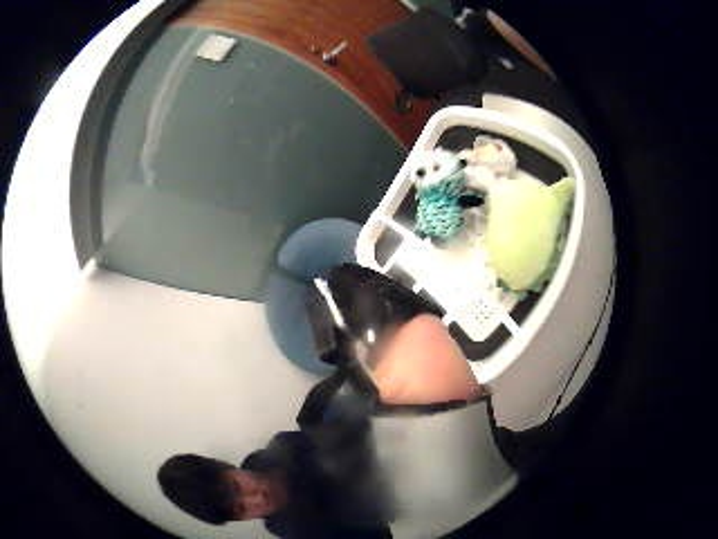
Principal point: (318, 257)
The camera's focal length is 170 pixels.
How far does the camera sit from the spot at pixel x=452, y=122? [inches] 8.4 inches
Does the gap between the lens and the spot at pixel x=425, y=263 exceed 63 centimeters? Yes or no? no
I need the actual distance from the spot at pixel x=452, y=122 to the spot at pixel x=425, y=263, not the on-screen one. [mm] 277 millimeters
